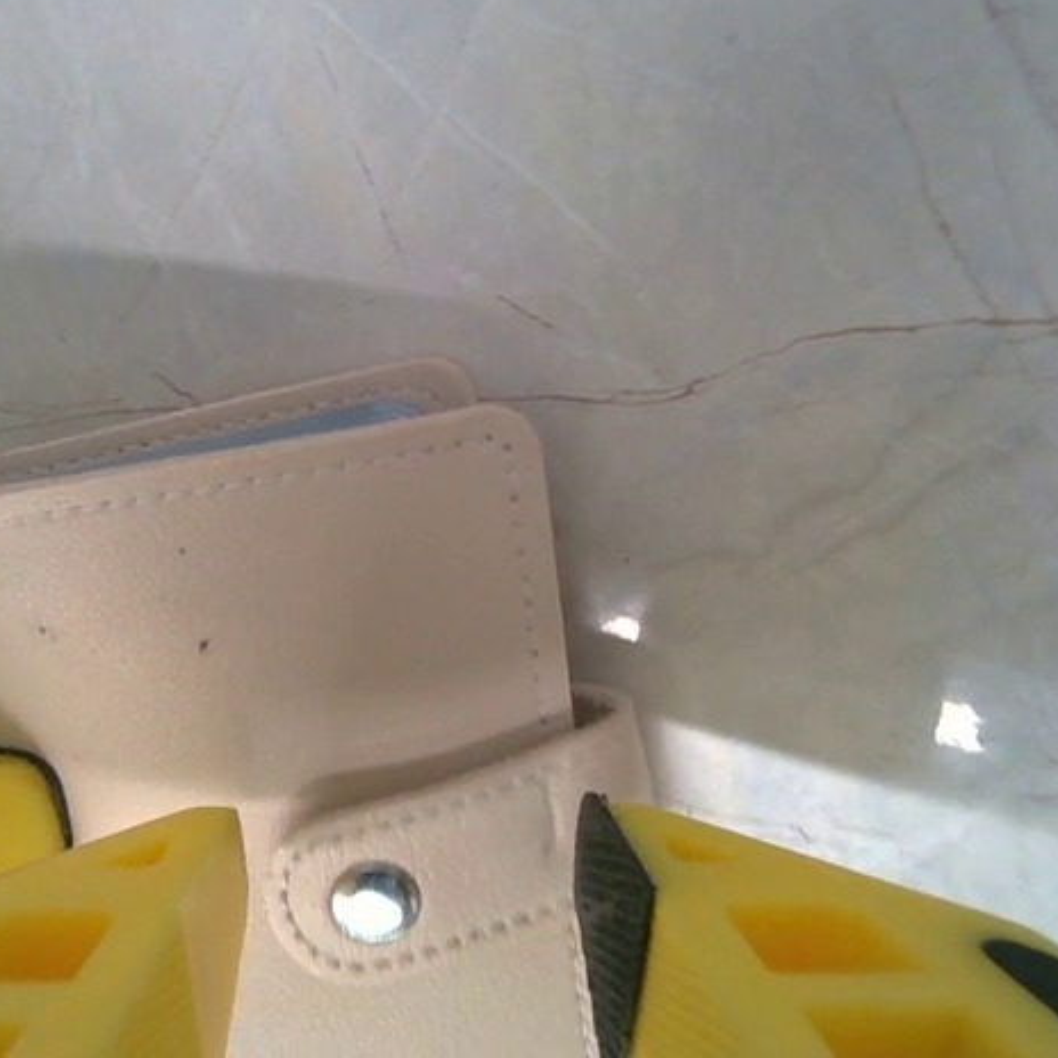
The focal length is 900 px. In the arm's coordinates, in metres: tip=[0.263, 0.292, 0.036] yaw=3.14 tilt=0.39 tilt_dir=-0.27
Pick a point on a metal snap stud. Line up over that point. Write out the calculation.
Metal snap stud: at (377, 897)
Spot straight below the gripper: (421, 838)
Error right in the image ≈ -0.005 m
Error up in the image ≈ -0.008 m
Image right, in the arm's axes = (cos(yaw), sin(yaw)) = (cos(3.14), sin(3.14)) = (-1.000, 0.002)
Image up, in the arm's axes = (-sin(yaw), cos(yaw)) = (-0.002, -1.000)
Move = error right × image right + error up × image up = -0.005 × (-1.000, 0.002) + (-0.008) × (-0.002, -1.000) = (0.005, 0.008) m
New position = tip + move = (0.263, 0.292) + (0.005, 0.008) = (0.268, 0.300) m
Length of the move = √(0.005² + 0.008²) = 0.009 m
Lined up already (within 0.02 m)? 0.009 < 0.02, so yes
